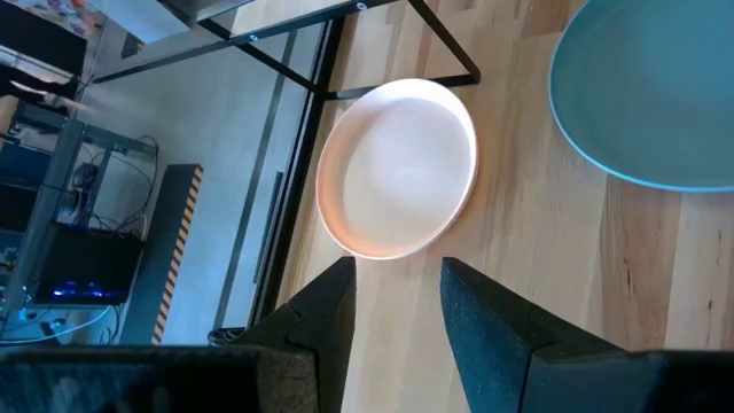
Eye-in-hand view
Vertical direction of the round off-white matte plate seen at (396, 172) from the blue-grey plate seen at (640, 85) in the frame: down
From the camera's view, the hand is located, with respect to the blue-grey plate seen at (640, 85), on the left.
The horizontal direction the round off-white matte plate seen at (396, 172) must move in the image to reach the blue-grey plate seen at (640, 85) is right.
